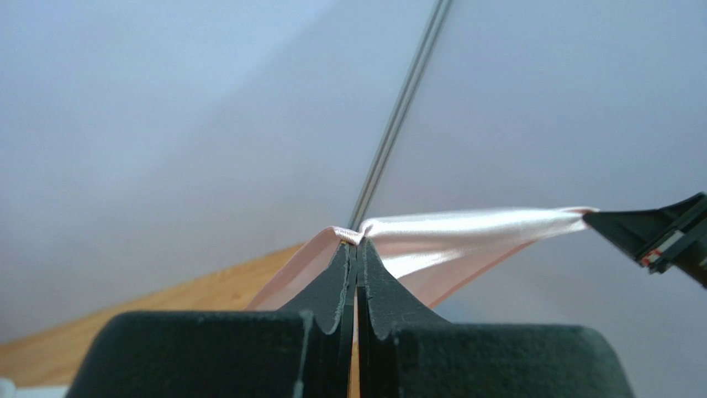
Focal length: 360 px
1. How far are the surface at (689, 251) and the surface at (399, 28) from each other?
66.4 cm.
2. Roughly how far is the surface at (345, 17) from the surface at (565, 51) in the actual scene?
43.3 cm.
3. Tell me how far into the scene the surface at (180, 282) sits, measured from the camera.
77.5 cm.
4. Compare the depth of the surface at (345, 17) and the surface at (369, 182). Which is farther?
The surface at (369, 182).
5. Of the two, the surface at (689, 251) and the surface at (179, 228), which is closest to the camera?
The surface at (689, 251).
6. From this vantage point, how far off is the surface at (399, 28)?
80.1 cm.
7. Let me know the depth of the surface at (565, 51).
69.4 cm.
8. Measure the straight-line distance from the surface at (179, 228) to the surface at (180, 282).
15.4 cm.
